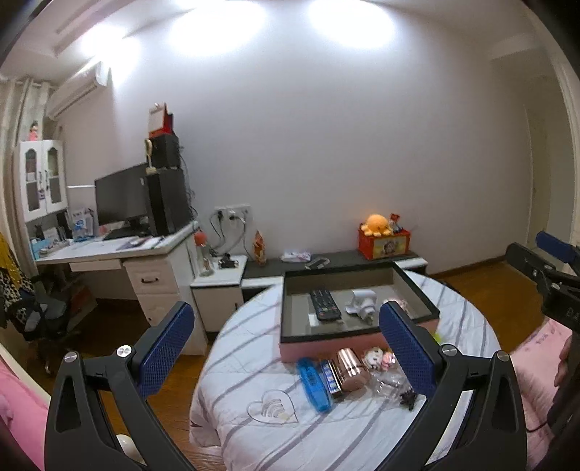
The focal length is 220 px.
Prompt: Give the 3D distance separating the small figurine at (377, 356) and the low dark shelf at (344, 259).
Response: ~1150 mm.

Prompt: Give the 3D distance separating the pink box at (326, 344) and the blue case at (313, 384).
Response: ~68 mm.

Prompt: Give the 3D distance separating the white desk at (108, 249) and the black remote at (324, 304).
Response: ~1227 mm.

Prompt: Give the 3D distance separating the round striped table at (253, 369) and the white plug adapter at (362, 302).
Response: ~231 mm.

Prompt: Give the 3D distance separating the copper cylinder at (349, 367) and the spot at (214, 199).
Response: ~1354 mm.

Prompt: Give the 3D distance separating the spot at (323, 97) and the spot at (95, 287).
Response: ~2634 mm.

